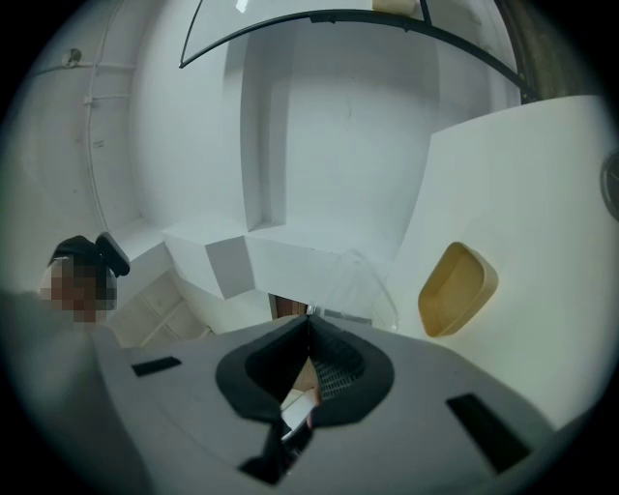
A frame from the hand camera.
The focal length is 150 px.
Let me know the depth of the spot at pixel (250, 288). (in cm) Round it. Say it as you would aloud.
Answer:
Eighty-seven centimetres
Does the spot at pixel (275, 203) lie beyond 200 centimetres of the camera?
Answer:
No
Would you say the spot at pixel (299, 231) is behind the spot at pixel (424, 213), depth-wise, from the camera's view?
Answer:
Yes
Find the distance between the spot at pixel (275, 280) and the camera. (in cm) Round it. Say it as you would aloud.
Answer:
Eighty centimetres
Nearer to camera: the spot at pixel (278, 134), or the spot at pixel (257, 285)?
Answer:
The spot at pixel (278, 134)
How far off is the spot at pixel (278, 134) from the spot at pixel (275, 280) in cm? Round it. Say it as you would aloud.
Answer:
Seventy-six centimetres
